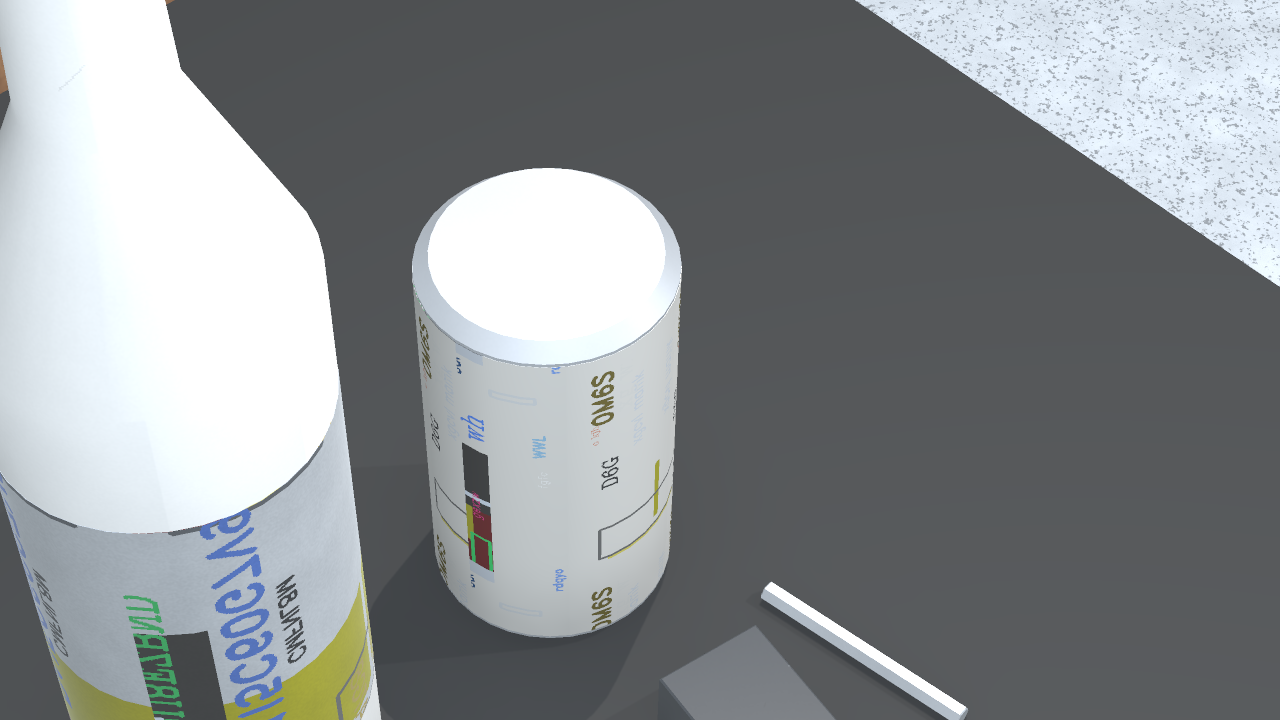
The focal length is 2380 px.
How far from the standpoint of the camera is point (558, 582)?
2.064ft

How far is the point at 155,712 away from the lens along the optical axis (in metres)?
0.54

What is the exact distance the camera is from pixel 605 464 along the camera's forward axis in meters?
0.60

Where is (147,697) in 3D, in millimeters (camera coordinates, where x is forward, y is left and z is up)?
(536, 111, -76)

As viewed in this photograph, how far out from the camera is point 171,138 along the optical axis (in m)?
0.44

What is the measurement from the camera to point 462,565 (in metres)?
0.64

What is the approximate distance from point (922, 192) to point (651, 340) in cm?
21.9

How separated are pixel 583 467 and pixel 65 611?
0.446 ft

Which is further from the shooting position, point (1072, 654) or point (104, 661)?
point (1072, 654)

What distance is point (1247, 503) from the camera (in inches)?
27.06

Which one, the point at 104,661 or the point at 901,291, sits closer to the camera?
the point at 104,661

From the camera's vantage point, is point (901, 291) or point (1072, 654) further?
point (901, 291)

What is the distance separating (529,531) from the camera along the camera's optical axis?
61.2 cm

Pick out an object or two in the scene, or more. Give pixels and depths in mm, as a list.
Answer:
- can [549,397]: 571 mm

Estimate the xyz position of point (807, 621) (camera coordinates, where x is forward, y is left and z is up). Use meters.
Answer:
(0.653, -0.046, -0.072)

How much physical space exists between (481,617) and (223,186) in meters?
0.22

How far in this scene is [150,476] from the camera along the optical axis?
0.47 meters

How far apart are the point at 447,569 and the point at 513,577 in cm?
2.9
